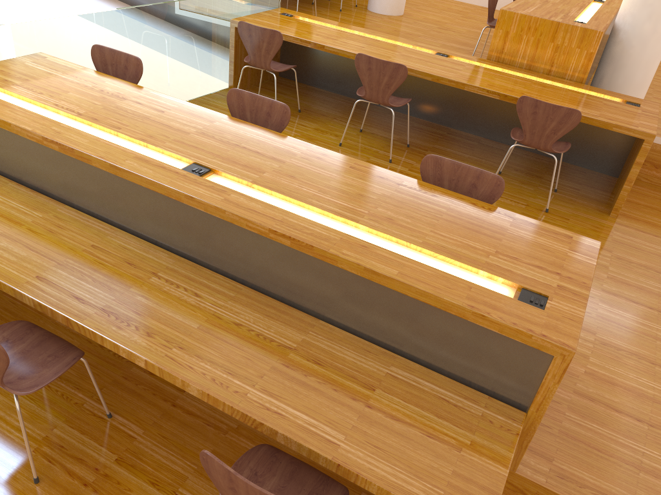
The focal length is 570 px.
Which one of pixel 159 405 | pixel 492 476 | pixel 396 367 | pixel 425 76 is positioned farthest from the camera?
pixel 425 76

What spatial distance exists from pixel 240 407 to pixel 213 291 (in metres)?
0.59

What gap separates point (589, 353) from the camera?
266 centimetres

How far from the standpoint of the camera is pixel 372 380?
195 centimetres

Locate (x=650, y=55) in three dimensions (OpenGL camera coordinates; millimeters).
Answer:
(2457, 1477, -4389)

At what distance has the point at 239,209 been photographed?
217 centimetres

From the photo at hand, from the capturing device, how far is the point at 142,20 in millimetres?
3921

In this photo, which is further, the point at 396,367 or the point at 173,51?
the point at 173,51

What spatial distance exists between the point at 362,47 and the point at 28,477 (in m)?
3.52

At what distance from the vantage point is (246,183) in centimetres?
237

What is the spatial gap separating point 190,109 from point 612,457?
2443 millimetres

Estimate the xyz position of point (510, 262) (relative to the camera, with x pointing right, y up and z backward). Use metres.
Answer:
(0.66, -0.06, -2.10)

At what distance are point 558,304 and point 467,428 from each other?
1.70 feet

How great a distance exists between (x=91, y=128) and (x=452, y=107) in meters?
3.07

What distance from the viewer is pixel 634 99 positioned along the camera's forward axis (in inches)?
161

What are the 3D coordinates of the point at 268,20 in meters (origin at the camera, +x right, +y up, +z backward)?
(-0.51, 1.84, -4.65)

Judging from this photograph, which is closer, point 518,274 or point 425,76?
point 518,274

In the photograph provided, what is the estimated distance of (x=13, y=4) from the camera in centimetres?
1197

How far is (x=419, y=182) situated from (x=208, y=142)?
0.98m

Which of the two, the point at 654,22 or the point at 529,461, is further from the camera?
the point at 654,22

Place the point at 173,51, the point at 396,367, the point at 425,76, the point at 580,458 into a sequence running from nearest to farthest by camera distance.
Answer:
the point at 396,367 → the point at 580,458 → the point at 425,76 → the point at 173,51

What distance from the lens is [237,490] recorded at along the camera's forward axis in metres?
1.54

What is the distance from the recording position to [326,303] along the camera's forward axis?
2146mm
